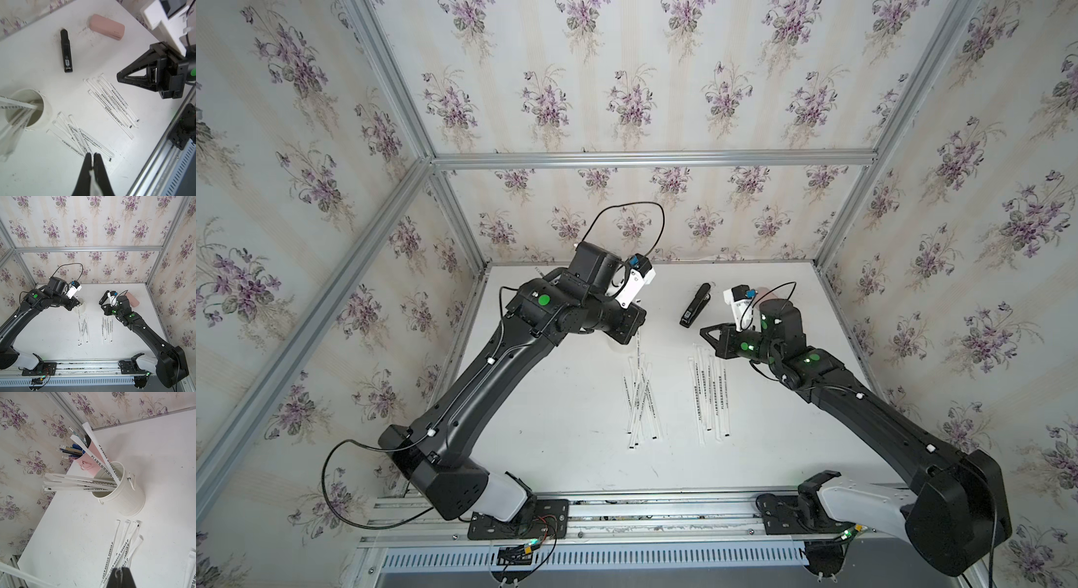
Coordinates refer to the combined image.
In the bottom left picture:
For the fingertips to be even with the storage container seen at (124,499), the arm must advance 21.2 centimetres.
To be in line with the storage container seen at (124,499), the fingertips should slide 1.2 centimetres to the right.
